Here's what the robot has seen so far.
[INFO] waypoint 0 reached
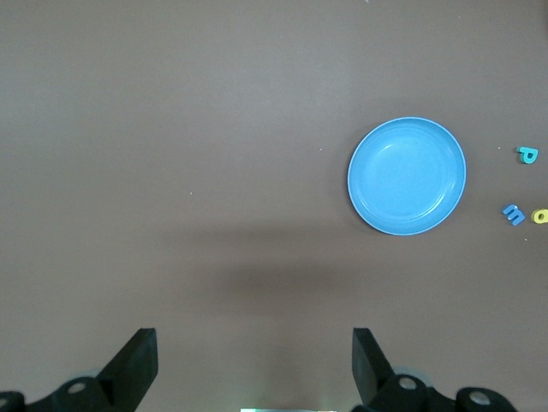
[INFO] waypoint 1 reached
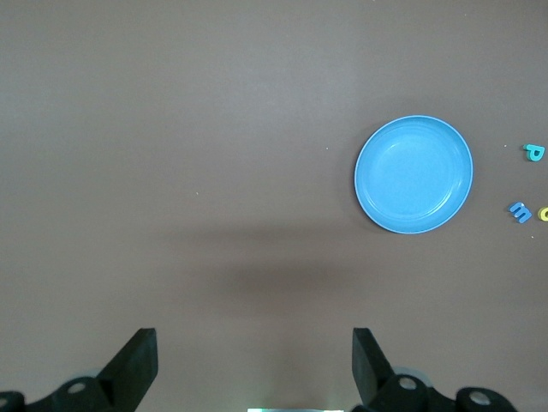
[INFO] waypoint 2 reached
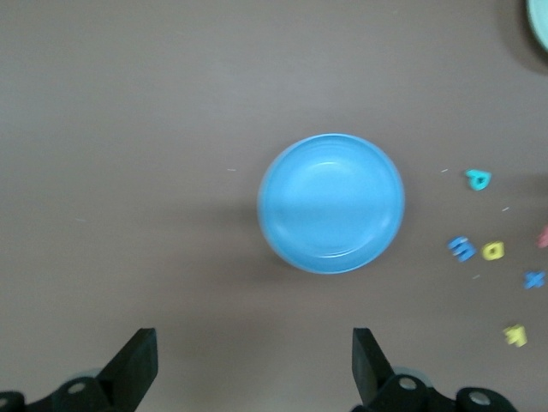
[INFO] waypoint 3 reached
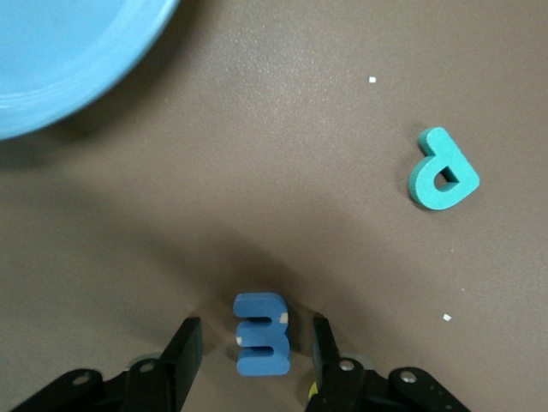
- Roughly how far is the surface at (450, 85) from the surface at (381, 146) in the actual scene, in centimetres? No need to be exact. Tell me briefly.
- approx 4 cm
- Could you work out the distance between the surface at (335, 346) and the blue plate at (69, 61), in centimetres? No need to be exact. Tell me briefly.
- They're about 15 cm apart.
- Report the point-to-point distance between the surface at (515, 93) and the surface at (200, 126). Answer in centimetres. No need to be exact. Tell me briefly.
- I'd say 13 cm.
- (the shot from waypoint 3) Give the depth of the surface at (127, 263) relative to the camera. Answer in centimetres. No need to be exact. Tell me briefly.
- Approximately 15 cm.
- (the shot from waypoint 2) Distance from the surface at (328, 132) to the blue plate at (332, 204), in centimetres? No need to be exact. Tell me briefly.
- It's about 10 cm.
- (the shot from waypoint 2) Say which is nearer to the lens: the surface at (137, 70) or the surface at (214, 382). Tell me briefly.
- The surface at (137, 70) is nearer the lens.
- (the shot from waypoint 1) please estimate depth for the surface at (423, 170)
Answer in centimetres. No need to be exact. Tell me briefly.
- Looks like 57 cm.
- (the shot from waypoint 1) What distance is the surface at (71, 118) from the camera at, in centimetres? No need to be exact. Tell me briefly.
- Roughly 56 cm from the viewpoint.
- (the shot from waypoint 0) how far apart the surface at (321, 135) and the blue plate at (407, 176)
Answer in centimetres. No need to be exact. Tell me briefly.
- Best guess: 16 cm.
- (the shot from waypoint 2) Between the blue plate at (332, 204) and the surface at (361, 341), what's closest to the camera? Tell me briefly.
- Going with the surface at (361, 341).
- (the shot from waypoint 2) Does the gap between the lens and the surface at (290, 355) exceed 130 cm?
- No
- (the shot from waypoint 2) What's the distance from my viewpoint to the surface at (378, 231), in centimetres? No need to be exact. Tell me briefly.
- About 48 cm from the camera.
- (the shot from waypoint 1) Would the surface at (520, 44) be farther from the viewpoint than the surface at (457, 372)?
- No
